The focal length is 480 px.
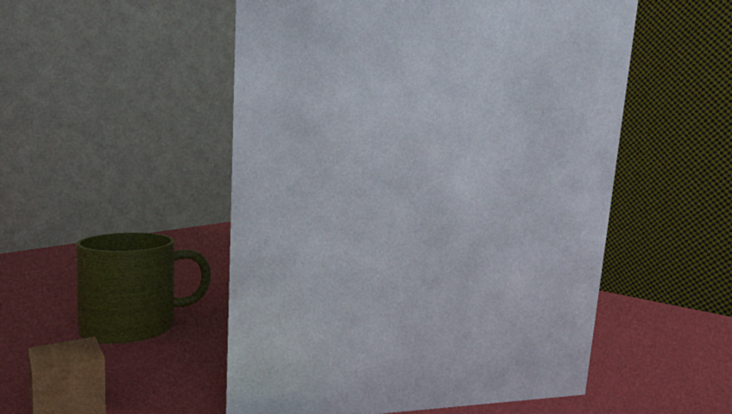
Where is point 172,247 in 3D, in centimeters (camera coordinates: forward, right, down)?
(48.5, -19.5, 4.0)

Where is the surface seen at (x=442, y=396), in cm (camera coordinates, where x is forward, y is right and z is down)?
(37.6, 5.9, 14.7)

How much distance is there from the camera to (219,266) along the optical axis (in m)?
0.725

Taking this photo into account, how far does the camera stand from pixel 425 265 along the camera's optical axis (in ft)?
1.164

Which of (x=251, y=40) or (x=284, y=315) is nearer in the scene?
(x=251, y=40)

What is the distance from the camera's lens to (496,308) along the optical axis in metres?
0.376

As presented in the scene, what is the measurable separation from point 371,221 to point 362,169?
37mm

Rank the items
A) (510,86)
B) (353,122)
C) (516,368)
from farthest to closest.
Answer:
1. (516,368)
2. (510,86)
3. (353,122)

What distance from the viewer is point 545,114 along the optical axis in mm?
361

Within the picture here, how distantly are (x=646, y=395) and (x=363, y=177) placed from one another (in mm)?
316

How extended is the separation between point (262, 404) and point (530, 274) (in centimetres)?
22.3

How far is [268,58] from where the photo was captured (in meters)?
0.305

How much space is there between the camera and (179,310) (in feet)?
1.777

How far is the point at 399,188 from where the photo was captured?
13.40 inches

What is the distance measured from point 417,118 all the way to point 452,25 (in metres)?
0.068

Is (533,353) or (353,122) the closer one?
(353,122)

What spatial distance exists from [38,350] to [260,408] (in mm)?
162

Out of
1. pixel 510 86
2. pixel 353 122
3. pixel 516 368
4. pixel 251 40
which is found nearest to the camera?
pixel 251 40

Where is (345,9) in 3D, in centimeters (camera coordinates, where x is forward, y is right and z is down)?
(31.2, -1.3, -12.8)

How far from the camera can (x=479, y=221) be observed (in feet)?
1.184

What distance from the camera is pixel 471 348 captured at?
1.233 feet

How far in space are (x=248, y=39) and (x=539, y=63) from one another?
0.207m
